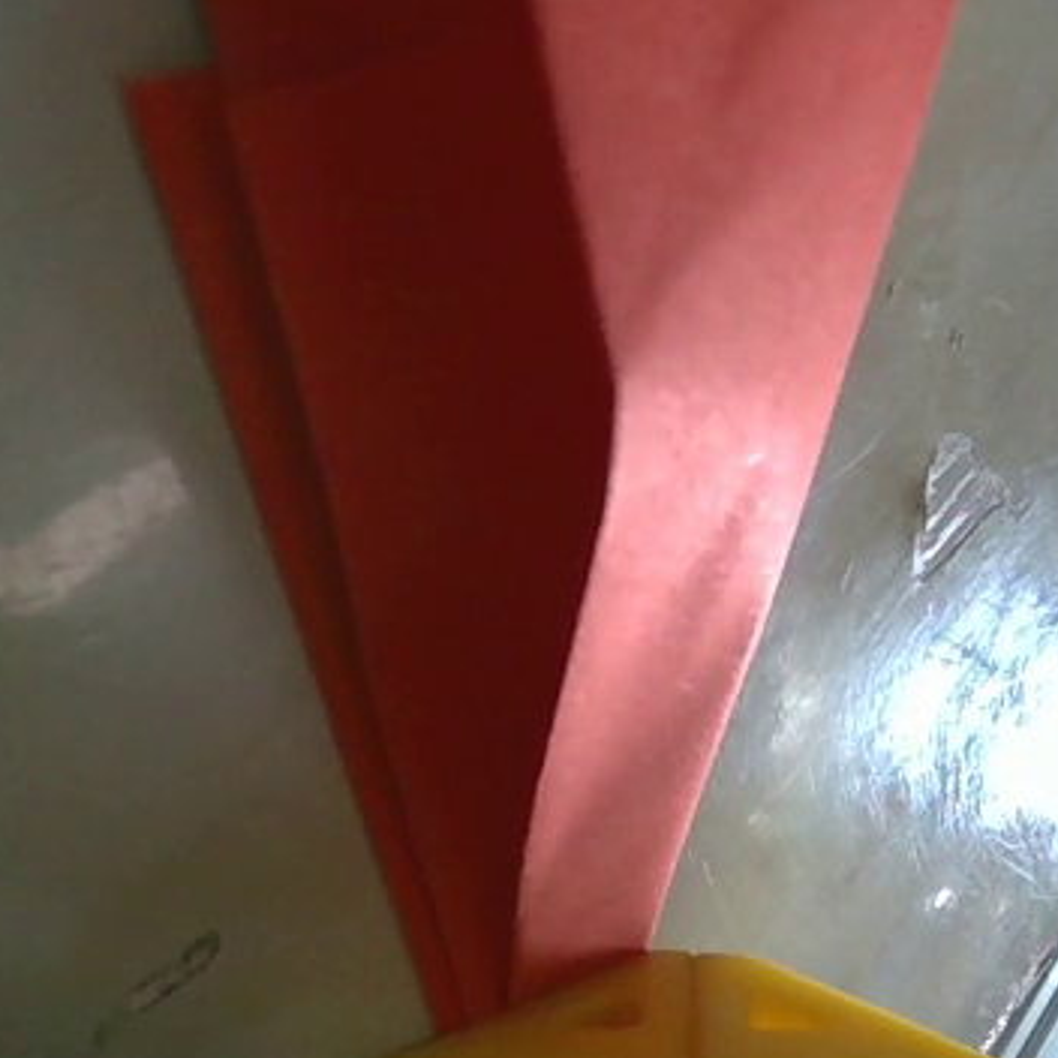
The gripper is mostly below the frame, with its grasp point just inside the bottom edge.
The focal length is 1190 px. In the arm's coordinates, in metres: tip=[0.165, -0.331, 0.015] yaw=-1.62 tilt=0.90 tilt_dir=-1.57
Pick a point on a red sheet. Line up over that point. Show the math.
Red sheet: pixel (569, 130)
Going straight down, the gripper lands at: (655, 994)
Error right in the picture ≈ -0.018 m
Error up in the picture ≈ 0.066 m
Picture right, in the arm's axes = (cos(yaw), sin(yaw)) = (cos(-1.62), sin(-1.62)) = (-0.049, -0.999)
Picture up, in the arm's axes = (-sin(yaw), cos(yaw)) = (0.999, -0.049)
Move = error right × picture right + error up × picture up = -0.018 × (-0.049, -0.999) + 0.066 × (0.999, -0.049) = (0.067, 0.015) m
Goal = tip + move = (0.165, -0.331) + (0.067, 0.015) = (0.232, -0.316) m
Distance to move = √(0.067² + 0.015²) = 0.069 m
Lined up before the move (within 0.02 m)? 0.069 ≥ 0.02, so no
